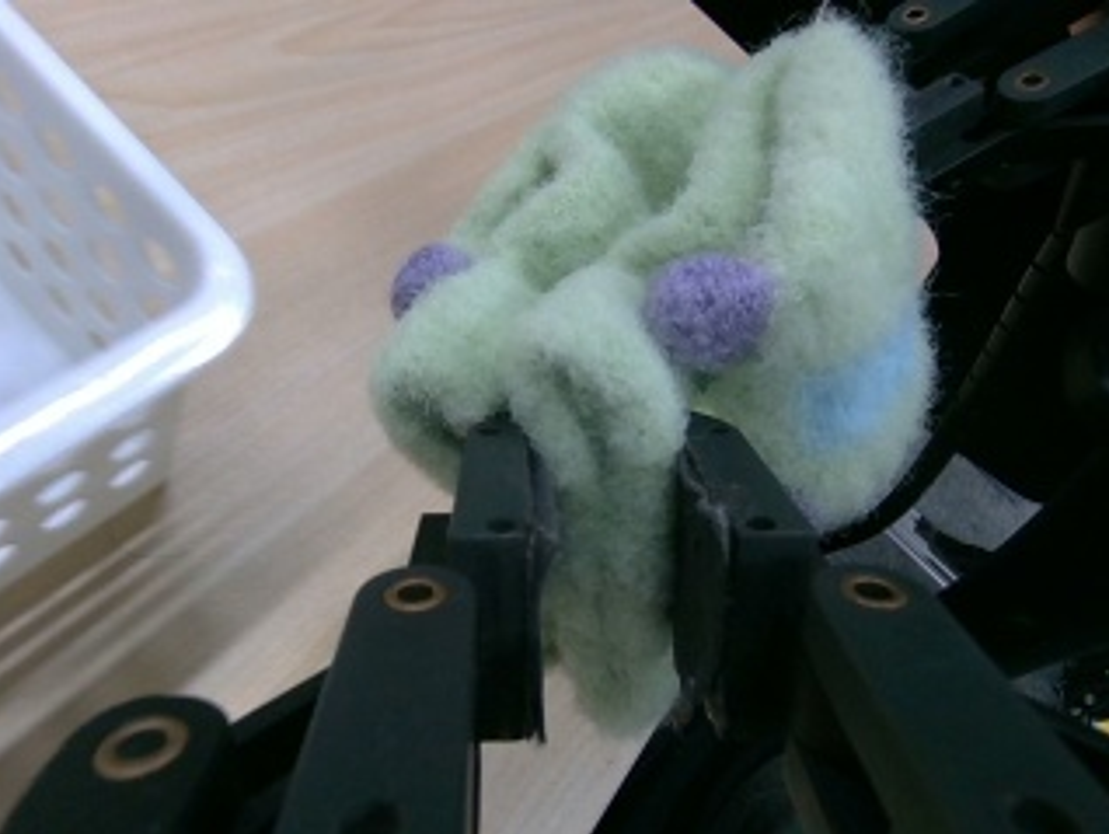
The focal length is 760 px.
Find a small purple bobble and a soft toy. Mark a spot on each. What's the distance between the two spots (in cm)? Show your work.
Small purple bobble: at (709, 305), depth ≈ 8.7 cm
Soft toy: at (657, 284), depth ≈ 9.0 cm
Gap across the image ≈ 0.6 cm
Depth gap = 9.0 - 8.7 = 0.3 cm
Straight-line distance = sqrt(gap across the image^2 + depth gap^2) = sqrt(0.6^2 + 0.3^2) = 0.7 cm
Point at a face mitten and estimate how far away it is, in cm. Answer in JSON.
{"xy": [591, 176], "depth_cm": 10.7}
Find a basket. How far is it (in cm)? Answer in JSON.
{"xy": [26, 277], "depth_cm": 17.9}
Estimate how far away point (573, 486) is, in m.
0.09
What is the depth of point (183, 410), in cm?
19.8
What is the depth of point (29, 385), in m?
0.18
